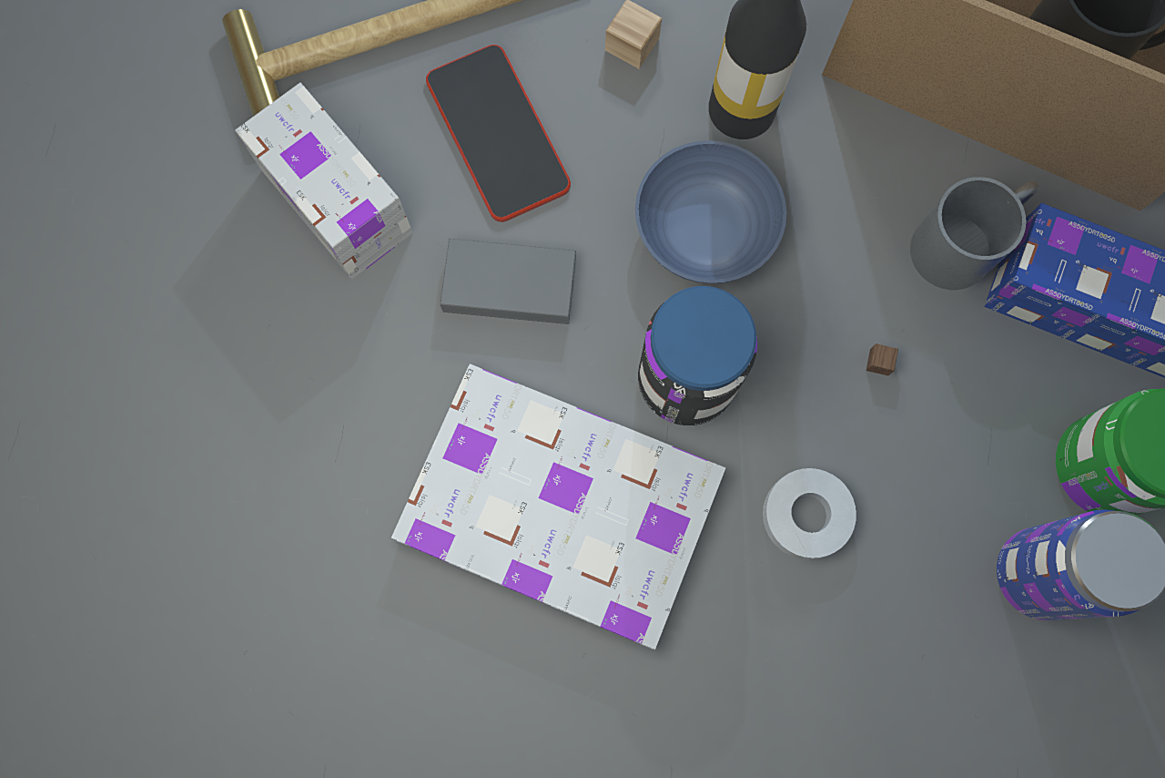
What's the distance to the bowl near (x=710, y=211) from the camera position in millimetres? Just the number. 970
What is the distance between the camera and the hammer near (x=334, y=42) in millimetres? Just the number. 983
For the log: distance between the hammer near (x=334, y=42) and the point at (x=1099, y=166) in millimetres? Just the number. 662
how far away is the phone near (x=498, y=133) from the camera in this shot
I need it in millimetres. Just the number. 982
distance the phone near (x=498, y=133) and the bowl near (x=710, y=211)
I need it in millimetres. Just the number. 197
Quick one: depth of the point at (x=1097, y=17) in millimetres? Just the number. 995
